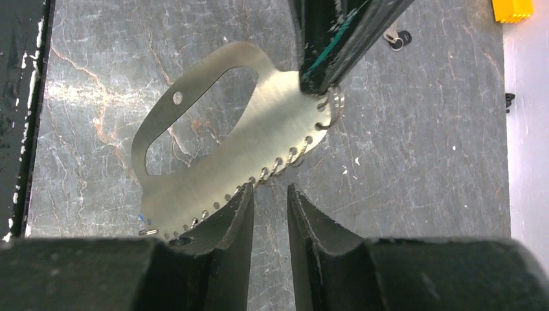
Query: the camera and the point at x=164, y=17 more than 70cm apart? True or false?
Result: false
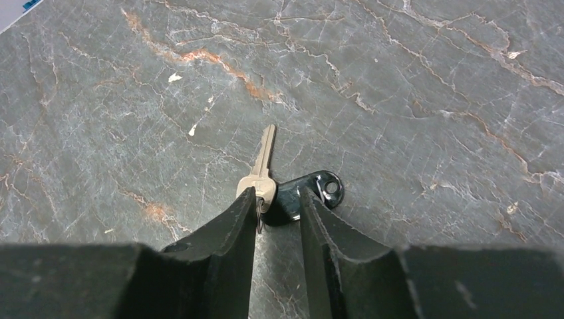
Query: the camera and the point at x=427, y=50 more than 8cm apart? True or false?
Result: true
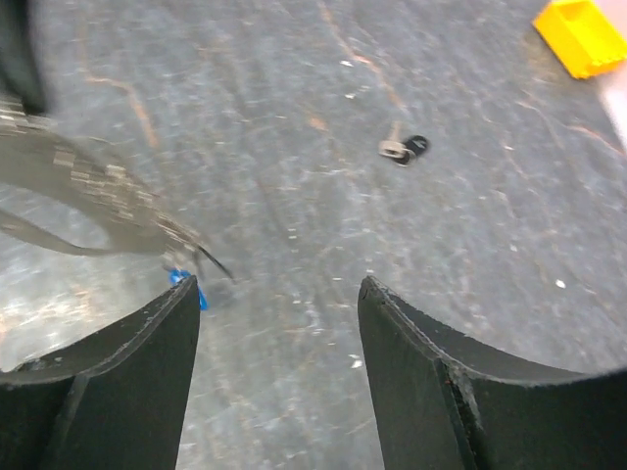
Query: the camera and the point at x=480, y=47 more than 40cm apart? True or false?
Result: true
